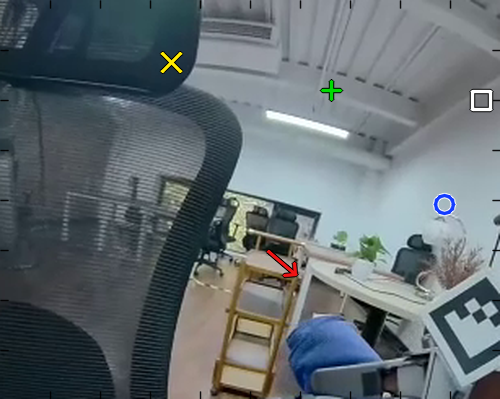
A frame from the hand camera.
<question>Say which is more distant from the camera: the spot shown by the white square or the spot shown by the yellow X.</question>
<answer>The spot shown by the white square</answer>
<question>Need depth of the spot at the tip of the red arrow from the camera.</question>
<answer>Roughly 3.2 feet</answer>
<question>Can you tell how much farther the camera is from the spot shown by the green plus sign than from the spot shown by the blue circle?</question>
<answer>Roughly 3.8 feet</answer>
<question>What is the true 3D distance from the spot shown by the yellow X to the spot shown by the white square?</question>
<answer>Roughly 9.2 feet</answer>
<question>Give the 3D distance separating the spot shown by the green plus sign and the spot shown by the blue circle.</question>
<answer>Roughly 6.6 feet</answer>
